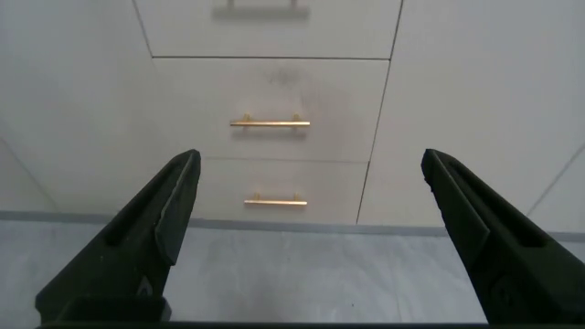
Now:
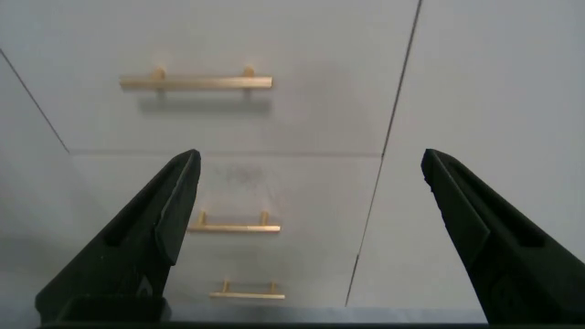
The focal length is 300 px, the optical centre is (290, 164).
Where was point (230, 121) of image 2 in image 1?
[281, 21]
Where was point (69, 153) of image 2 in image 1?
[159, 50]
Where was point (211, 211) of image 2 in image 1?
[256, 109]
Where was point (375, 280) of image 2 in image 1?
[381, 194]
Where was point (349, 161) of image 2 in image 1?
[364, 60]
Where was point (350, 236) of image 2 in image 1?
[362, 140]
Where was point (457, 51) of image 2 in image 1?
out of view
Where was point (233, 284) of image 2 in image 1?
[263, 195]
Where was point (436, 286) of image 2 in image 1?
[433, 204]
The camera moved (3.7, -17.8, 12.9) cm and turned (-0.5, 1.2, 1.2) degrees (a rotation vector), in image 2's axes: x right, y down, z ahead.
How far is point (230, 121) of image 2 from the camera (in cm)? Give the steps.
In image 1: (281, 21)
Lens distortion: small
With the camera's turn undone = (281, 21) rotated by (0.5, -1.2, -1.2) degrees = (272, 18)
Disparity in y = 18 - 121 = -103 px
Pixels from centre = 18 - 164 = -146 px
Depth = (focal length × move down - pixels from centre × move ahead) / disparity = (300 × (-17.8) - (-146) × 12.9) / (-103) = (-5340 - (-1883.4)) / (-103) = -3456.6 / (-103) = 33.6 cm
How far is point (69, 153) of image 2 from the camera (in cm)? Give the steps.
In image 1: (159, 50)
Lens distortion: small
With the camera's turn undone = (159, 50) rotated by (0.5, -1.2, -1.2) degrees = (149, 49)
Disparity in y = 49 - 153 = -104 px
Pixels from centre = 49 - 164 = -115 px
Depth = (focal length × move down - pixels from centre × move ahead) / disparity = (300 × (-17.8) - (-115) × 12.9) / (-104) = (-5340 - (-1483.5)) / (-104) = -3856.5 / (-104) = 37.1 cm
